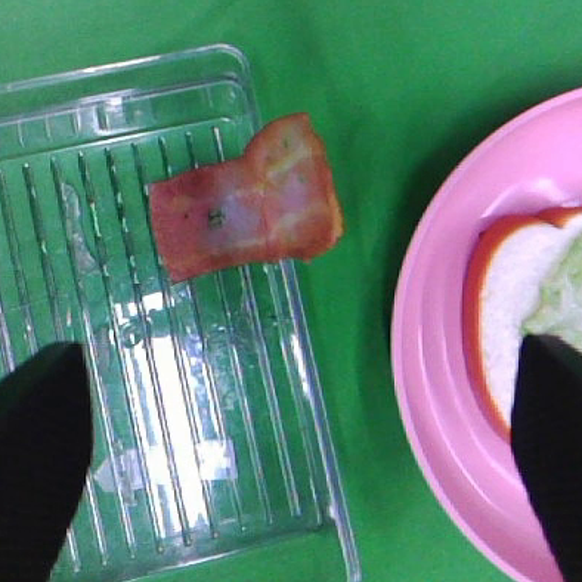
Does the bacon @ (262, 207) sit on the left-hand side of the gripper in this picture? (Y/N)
Y.

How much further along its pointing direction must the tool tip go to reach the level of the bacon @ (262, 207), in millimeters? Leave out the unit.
131

